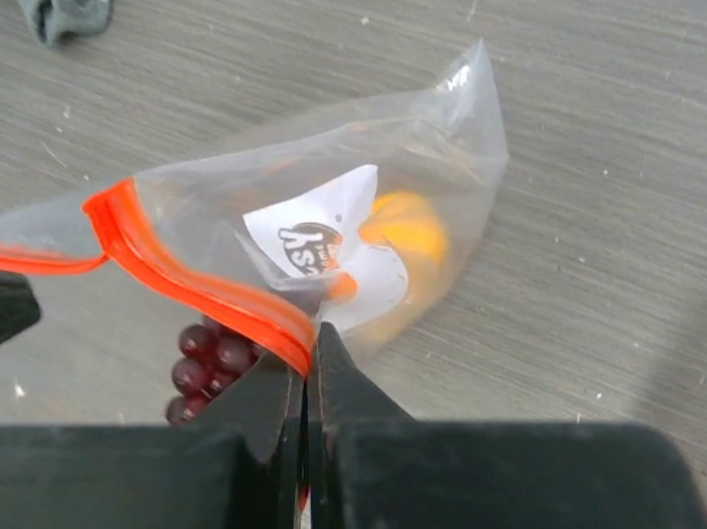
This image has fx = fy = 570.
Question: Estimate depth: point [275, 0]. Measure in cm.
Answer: approx. 46.8 centimetres

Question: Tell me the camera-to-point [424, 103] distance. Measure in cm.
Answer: approx. 43.2 centimetres

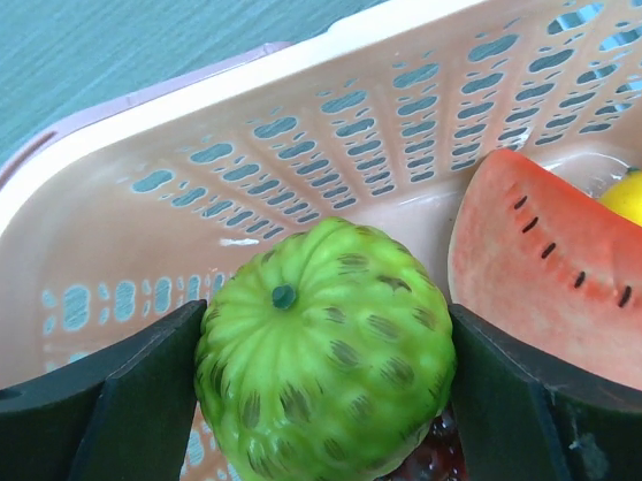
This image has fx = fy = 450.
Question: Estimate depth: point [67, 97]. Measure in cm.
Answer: approx. 32.4 centimetres

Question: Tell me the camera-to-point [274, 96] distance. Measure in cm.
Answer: approx. 12.1 centimetres

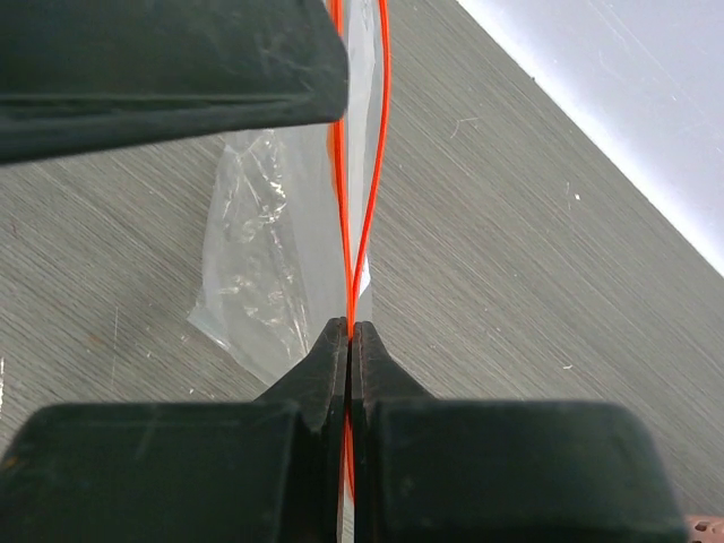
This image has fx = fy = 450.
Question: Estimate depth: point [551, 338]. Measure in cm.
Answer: approx. 42.9 centimetres

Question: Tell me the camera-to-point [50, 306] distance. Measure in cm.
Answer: approx. 25.9 centimetres

